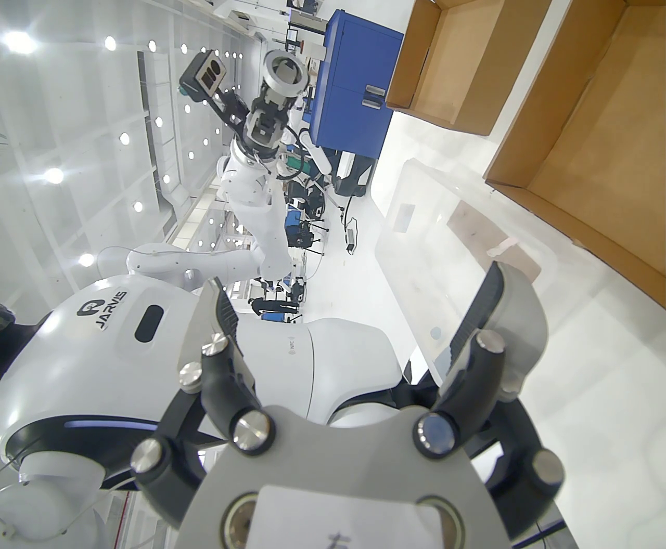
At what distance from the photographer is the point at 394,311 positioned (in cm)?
193.8

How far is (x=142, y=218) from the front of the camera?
4.280 meters

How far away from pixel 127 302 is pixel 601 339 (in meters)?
0.577

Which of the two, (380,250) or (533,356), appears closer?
(533,356)

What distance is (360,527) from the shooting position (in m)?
0.043

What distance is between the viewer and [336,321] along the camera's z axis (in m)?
0.544

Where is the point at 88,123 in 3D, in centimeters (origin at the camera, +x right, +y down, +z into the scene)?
(-352.1, -188.5, 298.9)

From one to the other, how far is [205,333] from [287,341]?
414mm

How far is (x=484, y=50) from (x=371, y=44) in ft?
4.067

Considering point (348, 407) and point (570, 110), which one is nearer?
point (570, 110)

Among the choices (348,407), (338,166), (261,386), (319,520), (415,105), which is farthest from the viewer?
(338,166)

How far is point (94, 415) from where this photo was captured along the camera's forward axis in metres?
0.260

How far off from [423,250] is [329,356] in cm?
27.9

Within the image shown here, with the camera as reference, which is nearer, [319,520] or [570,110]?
[319,520]

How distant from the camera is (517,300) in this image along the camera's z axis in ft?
0.271

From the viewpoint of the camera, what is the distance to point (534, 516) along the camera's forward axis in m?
0.053

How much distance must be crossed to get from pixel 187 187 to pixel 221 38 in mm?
3616

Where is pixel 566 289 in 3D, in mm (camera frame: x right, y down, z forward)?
(236, 29, 262)

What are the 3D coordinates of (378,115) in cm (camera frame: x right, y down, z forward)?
(18.0, -79.4, 133.3)

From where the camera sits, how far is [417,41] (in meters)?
0.528

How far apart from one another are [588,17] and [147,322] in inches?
24.66

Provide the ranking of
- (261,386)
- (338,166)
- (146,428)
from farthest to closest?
1. (338,166)
2. (261,386)
3. (146,428)

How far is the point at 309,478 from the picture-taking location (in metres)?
0.051
